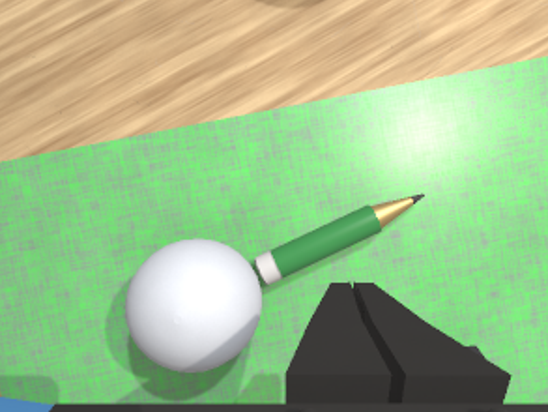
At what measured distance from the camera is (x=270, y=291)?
216 millimetres

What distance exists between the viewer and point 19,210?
22.4cm

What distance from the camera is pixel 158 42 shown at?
230 millimetres

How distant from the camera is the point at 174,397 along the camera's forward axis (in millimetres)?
213

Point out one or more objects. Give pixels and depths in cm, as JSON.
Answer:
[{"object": "marker", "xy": [330, 238], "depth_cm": 19.9}, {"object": "ball", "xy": [193, 306], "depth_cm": 15.2}]

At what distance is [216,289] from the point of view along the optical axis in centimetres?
15.7

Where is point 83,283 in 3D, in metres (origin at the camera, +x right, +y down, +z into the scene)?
(-0.113, 0.048, 0.220)

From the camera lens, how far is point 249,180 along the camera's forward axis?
22.1 cm

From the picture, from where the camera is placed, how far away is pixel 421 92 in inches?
8.72

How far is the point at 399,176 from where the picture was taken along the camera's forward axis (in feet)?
0.72

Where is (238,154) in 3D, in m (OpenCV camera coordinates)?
(-0.020, -0.029, 0.223)
